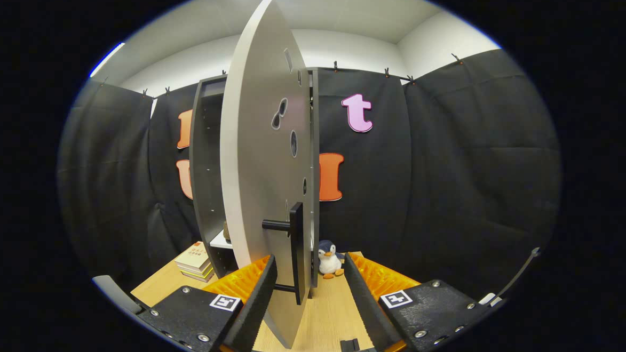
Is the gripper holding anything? The gripper's fingers are open on either side of the view, and nothing is clearly held between them.
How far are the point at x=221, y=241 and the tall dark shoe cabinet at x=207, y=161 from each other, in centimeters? 32.1
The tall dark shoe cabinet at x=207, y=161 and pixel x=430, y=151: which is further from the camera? pixel x=430, y=151
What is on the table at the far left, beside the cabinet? A stack of books
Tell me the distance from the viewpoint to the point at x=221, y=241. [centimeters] 48.8
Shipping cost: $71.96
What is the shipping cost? $71.96
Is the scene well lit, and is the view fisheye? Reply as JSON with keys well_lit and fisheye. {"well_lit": true, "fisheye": true}
